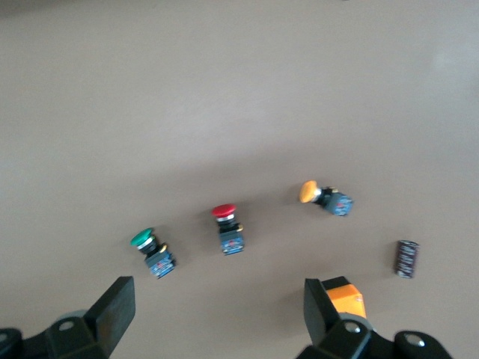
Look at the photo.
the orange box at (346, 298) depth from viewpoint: 0.470 m.
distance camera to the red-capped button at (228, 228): 0.479 m.
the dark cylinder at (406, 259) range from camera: 0.509 m.
